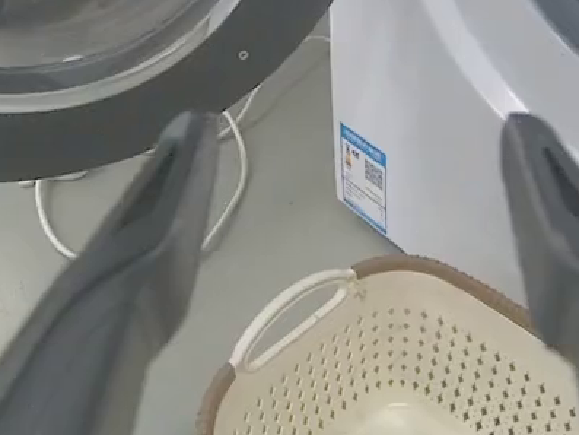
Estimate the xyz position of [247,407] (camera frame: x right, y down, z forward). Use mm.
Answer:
(-29, 133, 540)

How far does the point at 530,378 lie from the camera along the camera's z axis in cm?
54.9

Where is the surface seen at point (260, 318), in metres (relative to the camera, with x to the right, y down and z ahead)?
(-0.020, 0.068, 0.517)

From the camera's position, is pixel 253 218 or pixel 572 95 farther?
pixel 253 218

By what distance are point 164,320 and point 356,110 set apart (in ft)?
1.971

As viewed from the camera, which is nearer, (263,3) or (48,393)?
(48,393)

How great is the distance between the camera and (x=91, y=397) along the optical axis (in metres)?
0.075

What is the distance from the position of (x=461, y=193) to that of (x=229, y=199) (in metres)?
0.333

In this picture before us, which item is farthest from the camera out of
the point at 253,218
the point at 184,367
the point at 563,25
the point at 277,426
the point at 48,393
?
the point at 253,218

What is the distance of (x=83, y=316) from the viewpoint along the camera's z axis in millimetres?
81

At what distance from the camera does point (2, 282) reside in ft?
2.634

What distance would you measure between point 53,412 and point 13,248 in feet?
2.682

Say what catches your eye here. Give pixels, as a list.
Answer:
- white cable (242,175)

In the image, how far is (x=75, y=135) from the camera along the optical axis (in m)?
0.498

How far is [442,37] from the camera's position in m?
0.529

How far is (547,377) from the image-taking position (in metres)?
0.528

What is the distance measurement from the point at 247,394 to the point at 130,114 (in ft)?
0.702

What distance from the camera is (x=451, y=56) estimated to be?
531 millimetres
